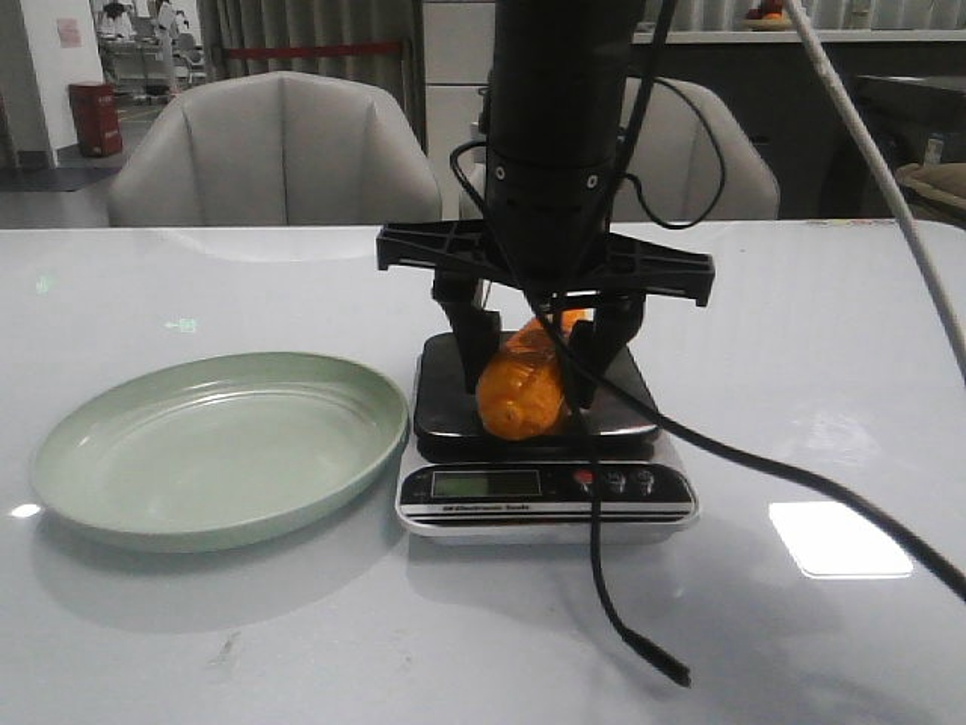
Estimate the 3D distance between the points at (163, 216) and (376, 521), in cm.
89.7
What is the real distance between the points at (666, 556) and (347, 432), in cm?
20.5
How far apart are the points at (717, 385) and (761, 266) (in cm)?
31.8
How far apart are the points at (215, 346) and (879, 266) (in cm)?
67.8
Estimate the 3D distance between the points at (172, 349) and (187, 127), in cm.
69.9
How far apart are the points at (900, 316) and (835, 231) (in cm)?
28.8
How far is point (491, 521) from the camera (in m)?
0.349
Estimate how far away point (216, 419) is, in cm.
48.0
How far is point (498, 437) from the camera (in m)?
0.367
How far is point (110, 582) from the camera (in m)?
0.348
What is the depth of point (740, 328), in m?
0.636
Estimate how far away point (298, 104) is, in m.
1.225
